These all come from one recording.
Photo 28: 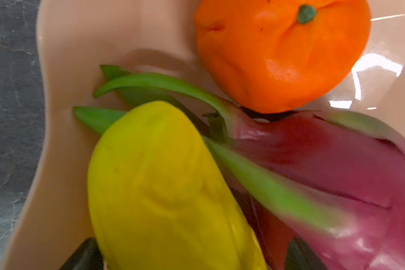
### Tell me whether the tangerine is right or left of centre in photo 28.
right

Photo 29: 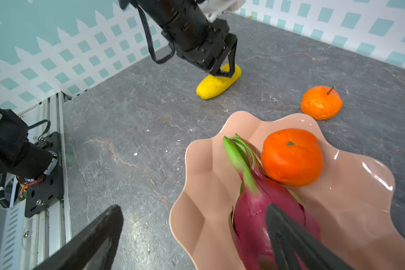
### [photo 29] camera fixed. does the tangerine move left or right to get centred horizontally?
left

